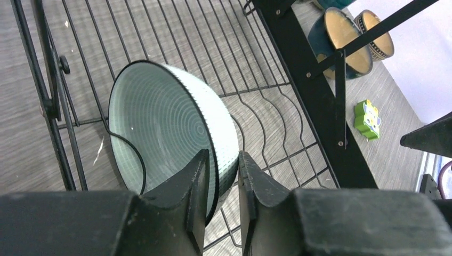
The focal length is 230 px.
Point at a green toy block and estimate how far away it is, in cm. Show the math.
Location: (368, 121)
Endpoints: (366, 137), (367, 99)
Apparent size = sqrt((367 - 366)^2 + (137 - 99)^2) = 38 px
Physical size: about 7.5 cm
Depth = focal length * physical size / apparent size = 230 * 7.5 / 38 = 45.4 cm
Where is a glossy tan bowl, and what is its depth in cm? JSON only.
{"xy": [366, 20], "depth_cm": 46.2}
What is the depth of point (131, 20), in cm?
24.7
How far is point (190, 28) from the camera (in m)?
0.285
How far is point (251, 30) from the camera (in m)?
0.332
